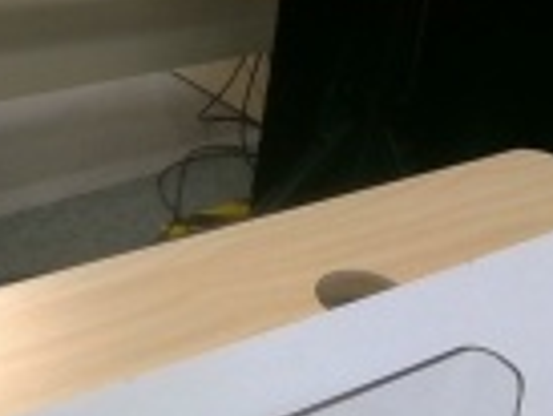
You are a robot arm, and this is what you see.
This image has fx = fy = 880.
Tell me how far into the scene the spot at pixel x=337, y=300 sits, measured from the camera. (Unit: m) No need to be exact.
0.44 metres
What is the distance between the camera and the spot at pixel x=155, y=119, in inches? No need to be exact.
85 inches
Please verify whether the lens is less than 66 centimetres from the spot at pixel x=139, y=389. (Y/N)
Y
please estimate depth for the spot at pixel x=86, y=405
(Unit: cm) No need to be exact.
31 centimetres
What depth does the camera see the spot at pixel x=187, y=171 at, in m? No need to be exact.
2.01 metres
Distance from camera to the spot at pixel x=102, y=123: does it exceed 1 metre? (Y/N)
Y
